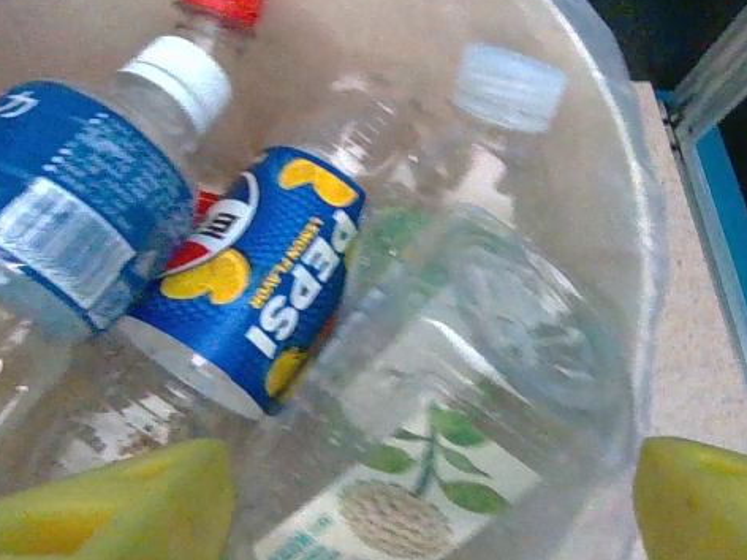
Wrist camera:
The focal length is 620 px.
Q1. Were this image turned on its side clockwise, would the pale cap near column 510, row 89 be shown above or below the blue-and-yellow Pepsi-labelled bottle near column 265, row 282?
A1. Below

Q2. For a viewer looking at a mirror reflection of this photo, which item sits on the left-hand side, the pale cap near column 510, row 89 or the blue-and-yellow Pepsi-labelled bottle near column 265, row 282?
A2. The pale cap

